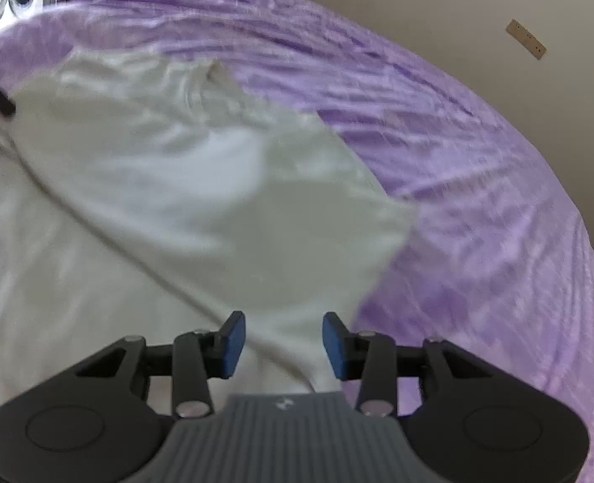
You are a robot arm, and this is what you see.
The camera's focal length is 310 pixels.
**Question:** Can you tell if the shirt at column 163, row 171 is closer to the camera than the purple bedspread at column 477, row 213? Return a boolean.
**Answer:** True

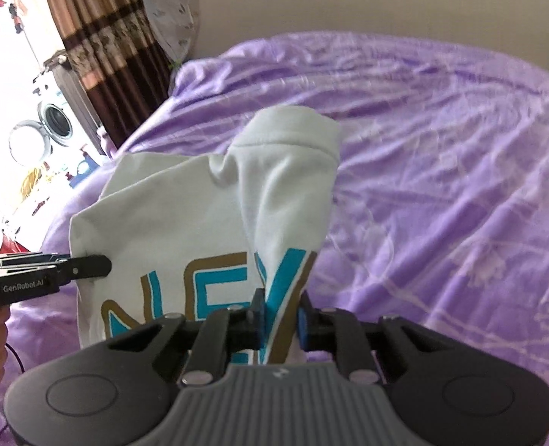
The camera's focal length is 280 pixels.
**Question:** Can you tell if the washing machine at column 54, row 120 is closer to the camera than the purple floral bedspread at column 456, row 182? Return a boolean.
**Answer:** False

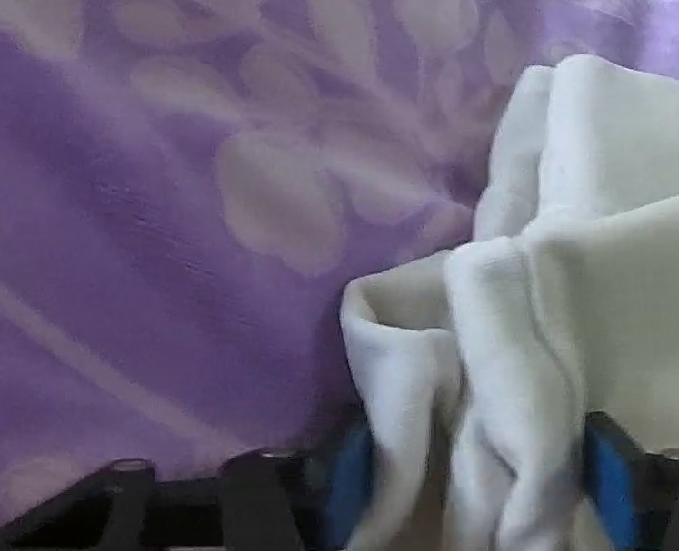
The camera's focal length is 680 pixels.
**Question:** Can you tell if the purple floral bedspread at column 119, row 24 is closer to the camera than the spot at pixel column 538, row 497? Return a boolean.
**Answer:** False

